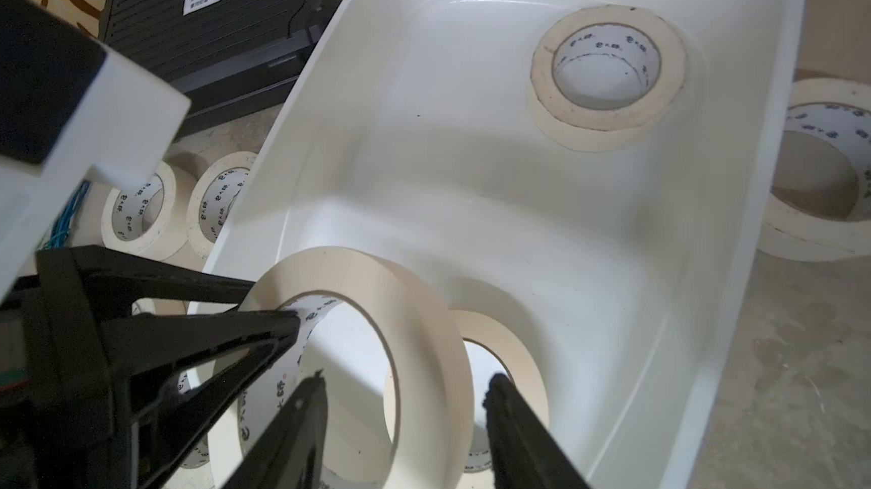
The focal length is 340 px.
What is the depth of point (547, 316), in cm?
27.3
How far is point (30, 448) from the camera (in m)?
0.078
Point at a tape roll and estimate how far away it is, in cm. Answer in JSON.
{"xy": [606, 79], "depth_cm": 31.6}
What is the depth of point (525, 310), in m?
0.279
